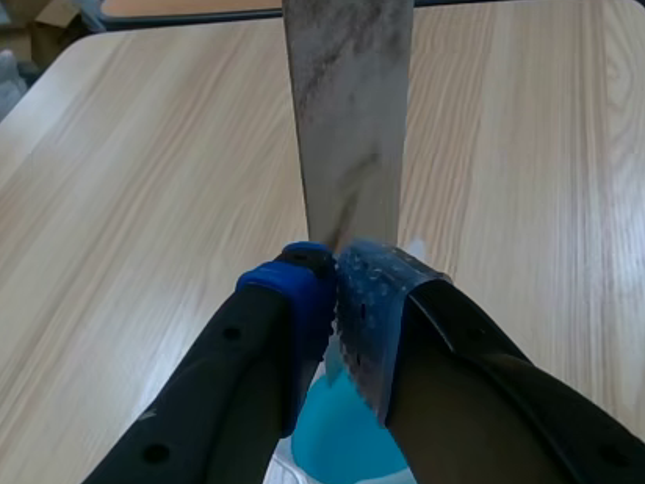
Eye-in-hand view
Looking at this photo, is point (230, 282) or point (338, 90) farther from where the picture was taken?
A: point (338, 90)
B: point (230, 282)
B

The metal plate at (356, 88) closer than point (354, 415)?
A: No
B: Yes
B

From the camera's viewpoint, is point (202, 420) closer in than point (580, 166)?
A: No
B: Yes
B

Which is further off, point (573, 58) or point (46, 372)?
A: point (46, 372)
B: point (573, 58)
B

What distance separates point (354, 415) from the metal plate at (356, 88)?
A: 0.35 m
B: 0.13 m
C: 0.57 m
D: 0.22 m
D

